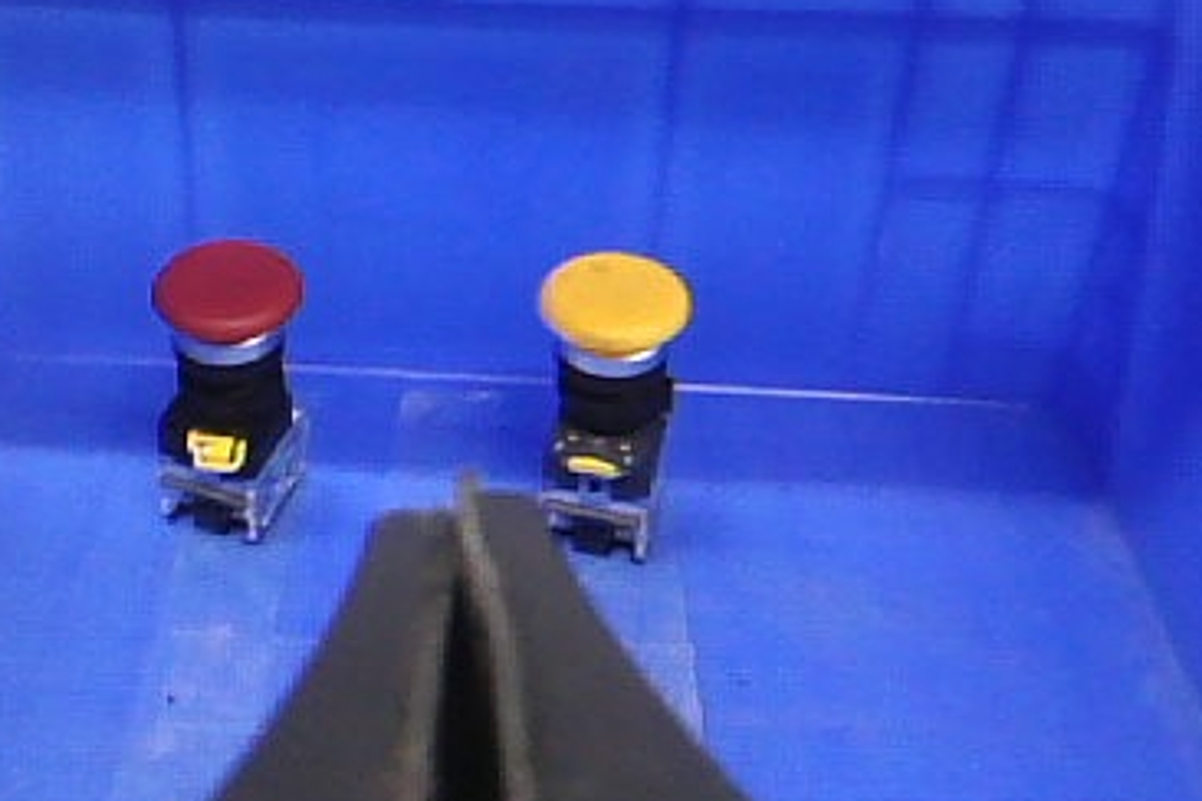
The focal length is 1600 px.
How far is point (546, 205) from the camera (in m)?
0.457
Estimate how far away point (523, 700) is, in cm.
8.6
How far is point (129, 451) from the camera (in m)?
0.455
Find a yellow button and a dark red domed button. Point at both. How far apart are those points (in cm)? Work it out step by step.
Yellow button: at (615, 303), depth ≈ 40.1 cm
Dark red domed button: at (228, 293), depth ≈ 40.5 cm
Gap in the image plane ≈ 9.7 cm
Depth gap = 40.5 - 40.1 = 0.4 cm
Distance = √(gap in the image plane² + depth gap²) = √(9.7² + 0.4²) = 9.7 cm
